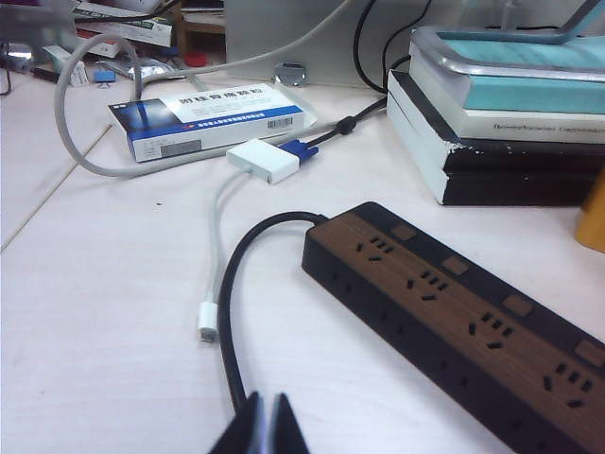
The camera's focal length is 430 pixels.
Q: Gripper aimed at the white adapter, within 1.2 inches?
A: No.
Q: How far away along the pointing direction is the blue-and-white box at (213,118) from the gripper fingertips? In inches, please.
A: 15
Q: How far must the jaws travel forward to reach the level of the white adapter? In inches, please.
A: 13
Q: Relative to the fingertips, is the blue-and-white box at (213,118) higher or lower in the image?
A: Higher.
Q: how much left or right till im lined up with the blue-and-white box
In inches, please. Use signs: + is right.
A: -4
